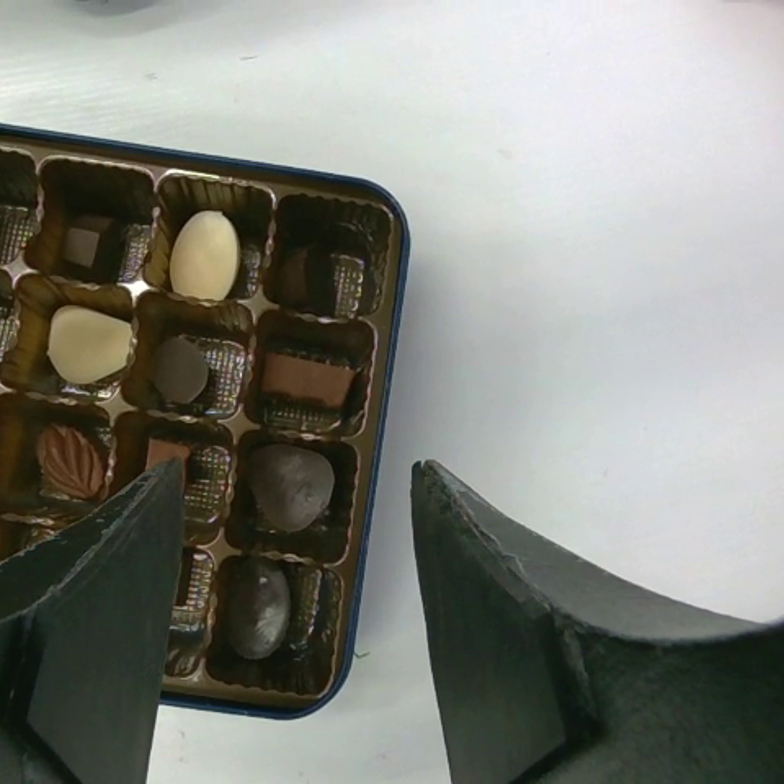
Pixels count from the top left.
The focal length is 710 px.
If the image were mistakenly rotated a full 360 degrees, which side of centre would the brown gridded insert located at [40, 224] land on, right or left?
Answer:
Left.
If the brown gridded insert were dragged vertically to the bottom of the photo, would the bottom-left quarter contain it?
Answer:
Yes.
